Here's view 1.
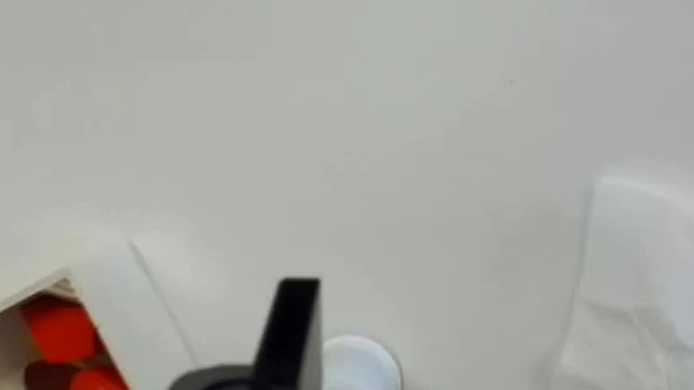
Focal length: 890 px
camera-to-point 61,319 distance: 43.8cm.
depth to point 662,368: 40.4cm.
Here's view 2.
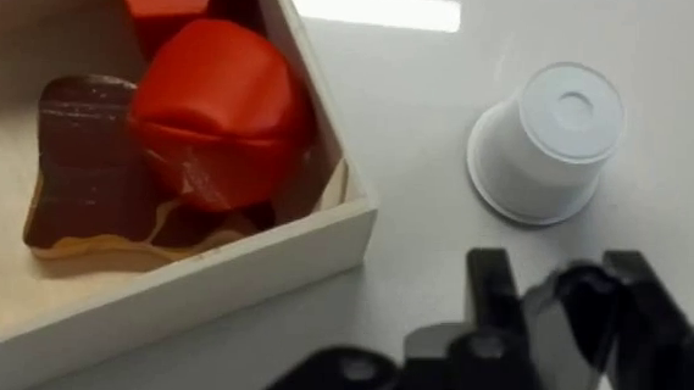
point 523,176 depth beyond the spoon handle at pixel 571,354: 13.5cm.
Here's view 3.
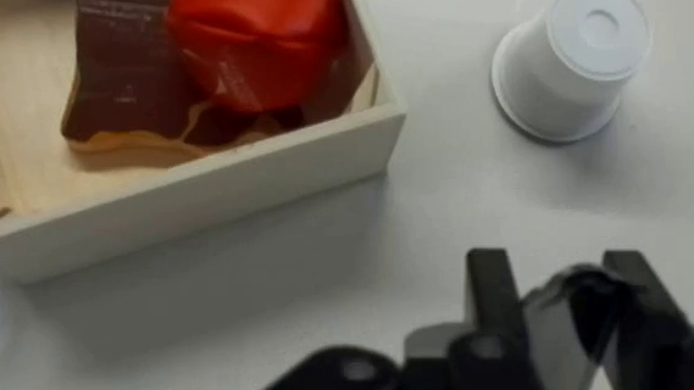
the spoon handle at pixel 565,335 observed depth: 16.3cm.
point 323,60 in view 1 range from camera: 43.8cm.
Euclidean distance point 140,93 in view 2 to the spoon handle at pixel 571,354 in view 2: 16.6cm.
